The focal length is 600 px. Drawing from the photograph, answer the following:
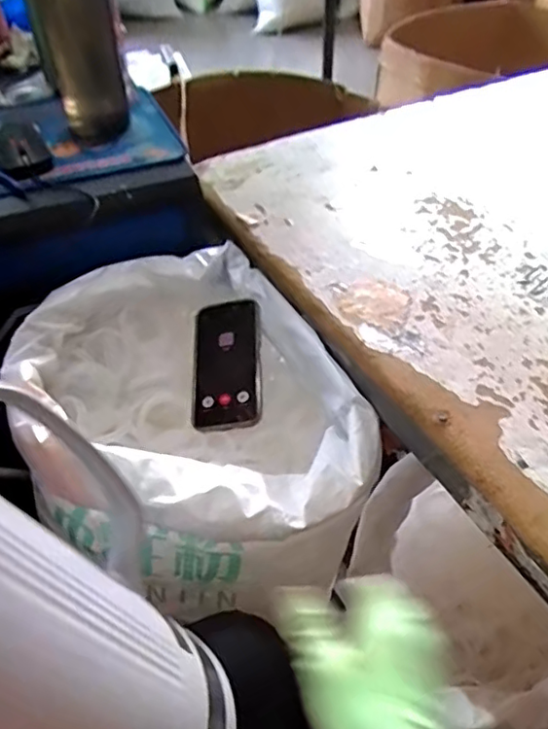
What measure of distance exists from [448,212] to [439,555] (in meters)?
0.479

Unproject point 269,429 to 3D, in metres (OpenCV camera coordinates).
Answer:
(-0.005, 0.071, 0.650)

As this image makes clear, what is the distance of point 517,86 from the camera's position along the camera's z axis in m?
1.166

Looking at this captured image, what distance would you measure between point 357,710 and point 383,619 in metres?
0.061

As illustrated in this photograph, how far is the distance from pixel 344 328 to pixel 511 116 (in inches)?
28.42

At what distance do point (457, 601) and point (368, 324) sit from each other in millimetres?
440

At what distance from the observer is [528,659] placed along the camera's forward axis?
0.745 meters

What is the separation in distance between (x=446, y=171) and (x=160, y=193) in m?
0.445

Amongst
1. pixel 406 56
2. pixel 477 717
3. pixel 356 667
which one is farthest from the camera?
pixel 406 56

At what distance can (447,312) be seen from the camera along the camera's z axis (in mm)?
661

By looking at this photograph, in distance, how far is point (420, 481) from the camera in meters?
0.738

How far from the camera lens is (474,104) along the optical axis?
1103mm

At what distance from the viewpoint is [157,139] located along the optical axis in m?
0.793

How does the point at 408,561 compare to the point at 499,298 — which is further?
the point at 408,561

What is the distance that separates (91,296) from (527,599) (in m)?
0.673

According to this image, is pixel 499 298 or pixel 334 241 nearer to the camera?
pixel 499 298

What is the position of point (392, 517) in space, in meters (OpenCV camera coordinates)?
(0.149, 0.193, 0.741)

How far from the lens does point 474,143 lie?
1.001 m

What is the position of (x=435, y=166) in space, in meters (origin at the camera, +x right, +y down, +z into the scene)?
(0.249, -0.304, 0.922)

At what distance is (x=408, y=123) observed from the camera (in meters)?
1.028

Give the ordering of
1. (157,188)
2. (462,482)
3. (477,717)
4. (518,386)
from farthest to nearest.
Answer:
(157,188), (477,717), (518,386), (462,482)

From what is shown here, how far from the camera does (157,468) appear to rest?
1.792 feet

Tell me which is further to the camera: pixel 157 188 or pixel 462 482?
pixel 157 188
